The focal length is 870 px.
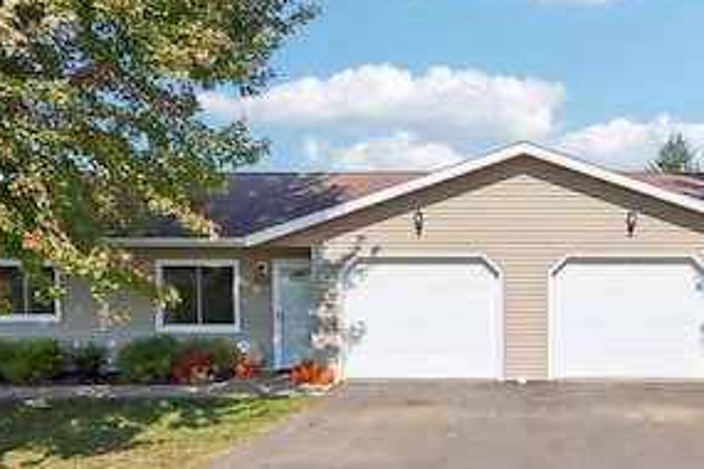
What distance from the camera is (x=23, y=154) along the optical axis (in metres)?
9.09

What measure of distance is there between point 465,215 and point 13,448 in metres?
7.49

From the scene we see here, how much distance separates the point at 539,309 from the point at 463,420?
3.90 meters

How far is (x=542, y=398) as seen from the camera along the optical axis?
1270cm

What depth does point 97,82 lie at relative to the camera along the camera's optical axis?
10578 millimetres

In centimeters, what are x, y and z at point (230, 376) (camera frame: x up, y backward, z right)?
(-257, -1625, -207)

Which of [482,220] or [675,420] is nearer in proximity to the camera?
[675,420]

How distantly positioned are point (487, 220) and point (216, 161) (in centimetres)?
536

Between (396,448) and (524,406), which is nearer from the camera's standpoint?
(396,448)

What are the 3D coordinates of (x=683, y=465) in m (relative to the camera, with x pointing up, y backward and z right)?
(-2.35, -8.30, 3.33)

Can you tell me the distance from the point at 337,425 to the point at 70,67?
519cm

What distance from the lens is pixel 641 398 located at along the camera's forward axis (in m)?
12.4

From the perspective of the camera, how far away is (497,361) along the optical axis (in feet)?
48.0

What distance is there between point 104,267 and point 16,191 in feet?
3.44

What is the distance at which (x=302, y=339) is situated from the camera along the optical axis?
16.7 m

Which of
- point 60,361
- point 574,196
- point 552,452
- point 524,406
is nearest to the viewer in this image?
point 552,452

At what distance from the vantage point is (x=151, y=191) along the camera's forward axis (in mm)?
10169

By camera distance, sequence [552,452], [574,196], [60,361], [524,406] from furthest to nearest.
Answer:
[60,361]
[574,196]
[524,406]
[552,452]

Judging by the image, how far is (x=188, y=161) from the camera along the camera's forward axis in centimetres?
1071

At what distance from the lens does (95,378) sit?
657 inches

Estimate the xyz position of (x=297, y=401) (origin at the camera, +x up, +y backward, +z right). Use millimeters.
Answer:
(-2496, -13297, -749)

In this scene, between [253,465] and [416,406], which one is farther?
[416,406]

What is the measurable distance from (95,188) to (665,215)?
354 inches
